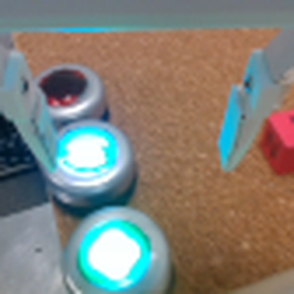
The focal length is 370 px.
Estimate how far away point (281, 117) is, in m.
0.293
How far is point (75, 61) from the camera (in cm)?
39.6
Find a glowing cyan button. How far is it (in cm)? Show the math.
Position in the image: (113, 257)
Endpoints: (78, 255), (148, 255)
Size in pixels = 148 - 78 = 70 px
Actual size ≈ 4.4 cm
Distance from the camera = focal length × actual size / size in pixels = 370 × 4.4 / 70 = 23.3 cm
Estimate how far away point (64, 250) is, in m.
0.240
